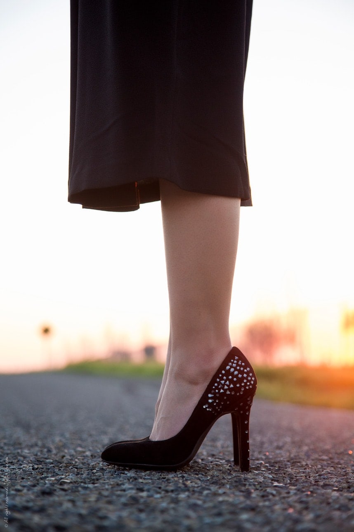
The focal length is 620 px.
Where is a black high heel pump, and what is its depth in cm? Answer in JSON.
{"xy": [199, 423], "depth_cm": 86.9}
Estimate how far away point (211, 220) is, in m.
0.87
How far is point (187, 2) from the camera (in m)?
0.89
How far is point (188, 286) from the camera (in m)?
0.88
